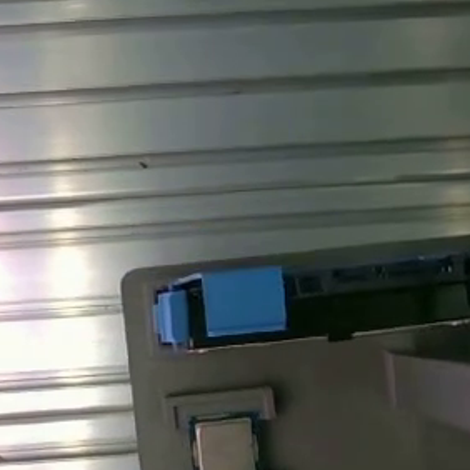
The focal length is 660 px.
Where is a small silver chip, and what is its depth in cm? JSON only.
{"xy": [224, 444], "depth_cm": 35.0}
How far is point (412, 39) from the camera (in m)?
0.382
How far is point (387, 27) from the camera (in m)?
0.382
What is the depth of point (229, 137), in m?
0.378
